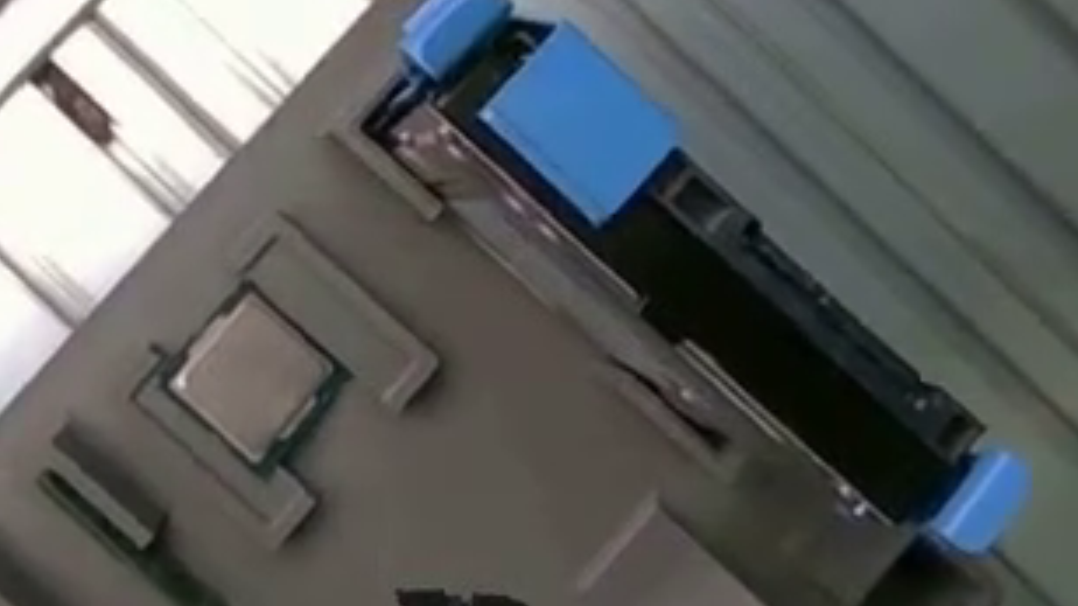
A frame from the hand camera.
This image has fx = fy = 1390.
the square silver processor chip - width: 3cm
